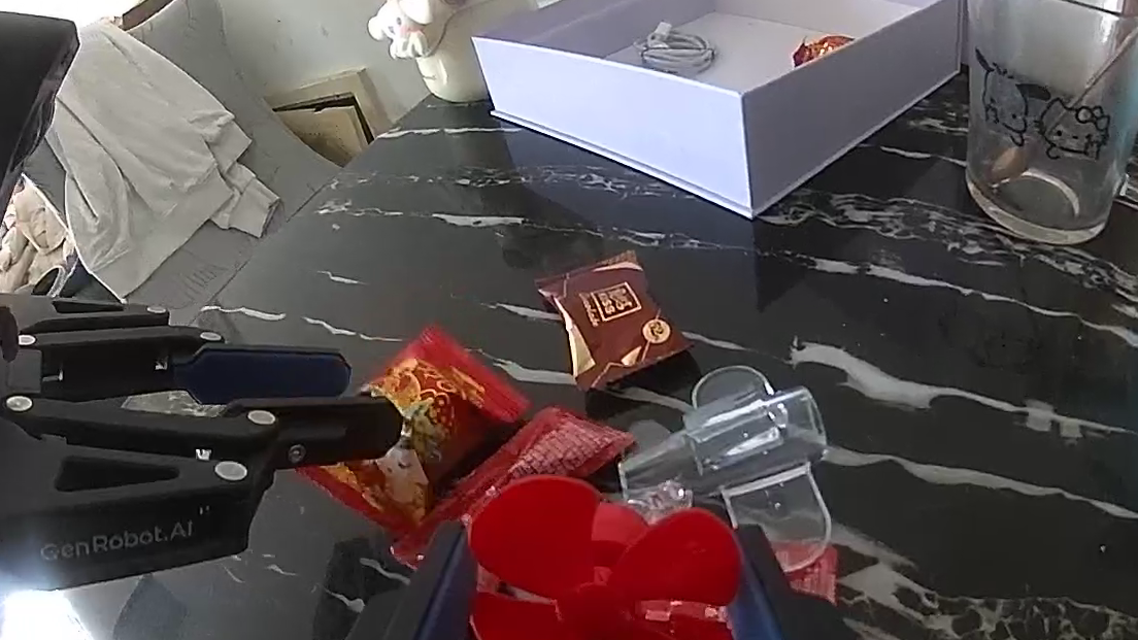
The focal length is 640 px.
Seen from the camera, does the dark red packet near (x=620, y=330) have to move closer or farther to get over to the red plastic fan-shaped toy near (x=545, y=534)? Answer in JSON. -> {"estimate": "closer"}
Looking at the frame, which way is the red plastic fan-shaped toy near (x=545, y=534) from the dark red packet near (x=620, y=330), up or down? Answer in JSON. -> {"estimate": "down"}
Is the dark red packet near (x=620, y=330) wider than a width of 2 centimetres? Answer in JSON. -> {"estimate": true}
